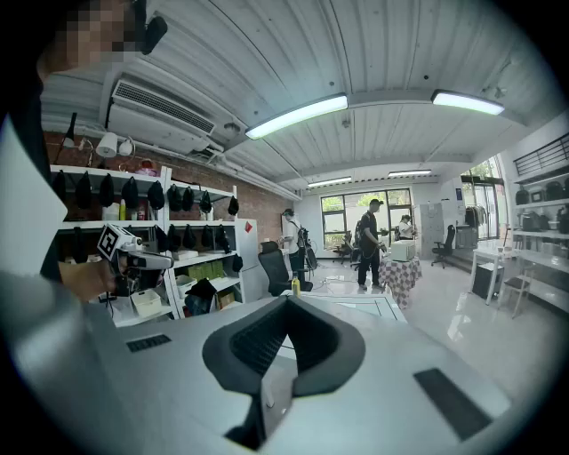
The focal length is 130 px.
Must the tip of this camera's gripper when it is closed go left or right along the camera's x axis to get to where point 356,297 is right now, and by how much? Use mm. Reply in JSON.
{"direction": "right", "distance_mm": 496}

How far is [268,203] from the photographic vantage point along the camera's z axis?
4.13 metres

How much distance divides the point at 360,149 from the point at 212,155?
298.5 cm

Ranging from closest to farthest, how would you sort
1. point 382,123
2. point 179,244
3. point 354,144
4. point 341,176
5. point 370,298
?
point 370,298
point 179,244
point 382,123
point 354,144
point 341,176

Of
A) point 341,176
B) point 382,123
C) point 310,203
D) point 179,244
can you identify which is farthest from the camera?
point 310,203

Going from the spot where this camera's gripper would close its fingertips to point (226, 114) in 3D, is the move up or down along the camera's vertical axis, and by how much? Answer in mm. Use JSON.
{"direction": "up", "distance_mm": 1702}

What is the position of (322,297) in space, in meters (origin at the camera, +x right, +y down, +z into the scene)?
(0.262, 0.496, 0.905)

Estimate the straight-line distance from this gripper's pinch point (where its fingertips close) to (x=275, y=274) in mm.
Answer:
2076

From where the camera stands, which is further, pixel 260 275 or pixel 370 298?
pixel 260 275

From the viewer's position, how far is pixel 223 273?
7.040 feet

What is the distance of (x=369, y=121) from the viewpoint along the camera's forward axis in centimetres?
166.3

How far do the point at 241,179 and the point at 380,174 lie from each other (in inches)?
177.12

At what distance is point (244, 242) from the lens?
2.21 metres

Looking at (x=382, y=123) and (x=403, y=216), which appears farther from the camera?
(x=403, y=216)

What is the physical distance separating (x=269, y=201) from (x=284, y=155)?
1656 millimetres

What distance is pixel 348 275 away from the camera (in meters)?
3.44

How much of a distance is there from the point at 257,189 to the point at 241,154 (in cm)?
114.9

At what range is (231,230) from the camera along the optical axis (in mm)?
2026

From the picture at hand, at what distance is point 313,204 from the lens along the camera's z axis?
5.55 metres

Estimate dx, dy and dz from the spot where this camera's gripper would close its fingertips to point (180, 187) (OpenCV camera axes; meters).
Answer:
(-1.204, -0.536, 1.188)

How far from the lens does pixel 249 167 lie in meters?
3.30

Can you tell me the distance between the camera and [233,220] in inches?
79.96

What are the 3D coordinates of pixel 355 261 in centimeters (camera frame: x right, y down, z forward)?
(232.8, 110.8, 422.0)

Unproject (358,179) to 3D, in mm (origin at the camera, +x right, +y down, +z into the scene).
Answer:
(2726, -1842, 4575)

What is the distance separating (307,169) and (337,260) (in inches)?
138.46

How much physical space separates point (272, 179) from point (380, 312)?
4.07m
